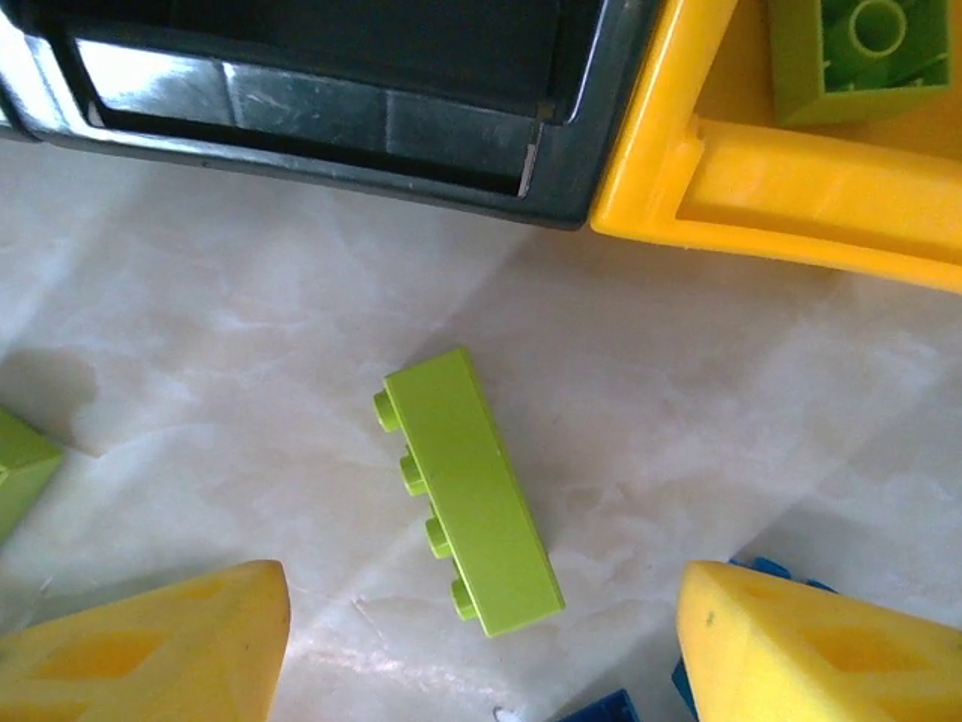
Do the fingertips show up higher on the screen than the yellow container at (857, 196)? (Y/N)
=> N.
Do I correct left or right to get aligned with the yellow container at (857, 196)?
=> The yellow container at (857, 196)? right.
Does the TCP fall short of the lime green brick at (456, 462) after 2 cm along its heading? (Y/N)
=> Y
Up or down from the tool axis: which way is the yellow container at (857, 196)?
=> The gripper should go up.
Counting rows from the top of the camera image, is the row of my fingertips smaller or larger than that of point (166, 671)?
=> The row number is smaller for the fingertips.
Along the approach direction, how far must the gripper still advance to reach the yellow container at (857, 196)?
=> 5.3 cm or so.
